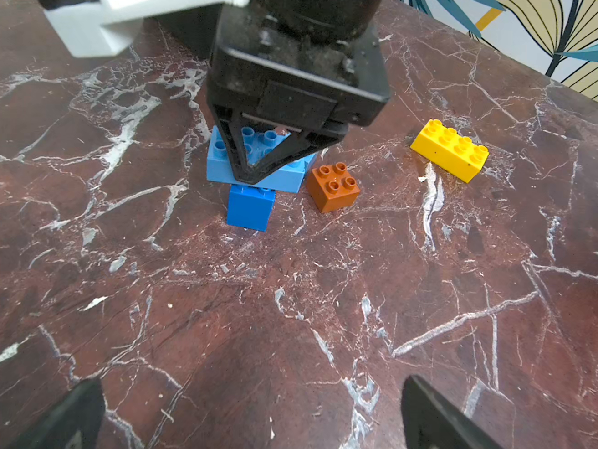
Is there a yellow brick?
Yes, there is.
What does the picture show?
A black robot gripper reaches down to a light-blue studded brick above a blue one, with orange and yellow bricks nearby on a reddish-brown marbled surface.
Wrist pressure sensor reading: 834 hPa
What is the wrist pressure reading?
The wrist pressure sensor reads 834 hPa.
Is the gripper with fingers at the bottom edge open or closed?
It's open.
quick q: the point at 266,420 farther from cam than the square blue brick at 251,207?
no
